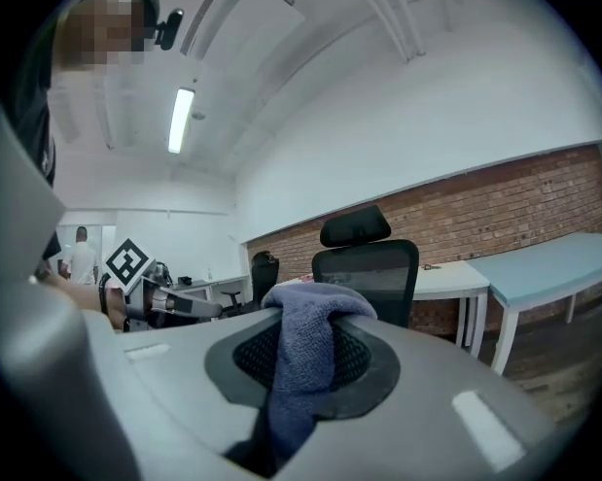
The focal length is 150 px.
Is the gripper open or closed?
The gripper looks closed, pinching the item it holds.
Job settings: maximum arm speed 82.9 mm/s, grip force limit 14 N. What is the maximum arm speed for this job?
82.9 mm/s
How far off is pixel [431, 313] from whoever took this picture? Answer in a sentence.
From the lens, pixel [431, 313] is about 0.91 m away.
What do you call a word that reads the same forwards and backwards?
A palindrome
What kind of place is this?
It is an indoor office or workroom with white walls and a strip of brick.
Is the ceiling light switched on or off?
Switched on
